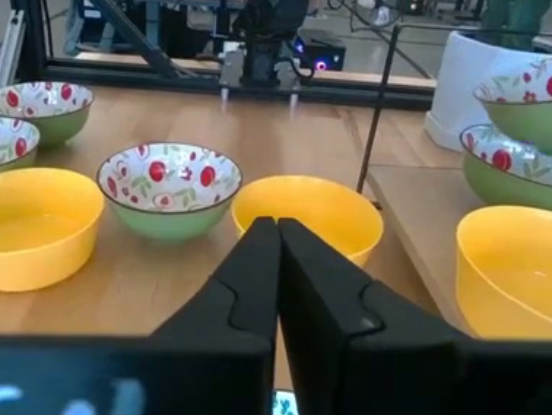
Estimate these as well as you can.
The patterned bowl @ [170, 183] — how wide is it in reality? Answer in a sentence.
The patterned bowl @ [170, 183] measures 0.115 metres across.
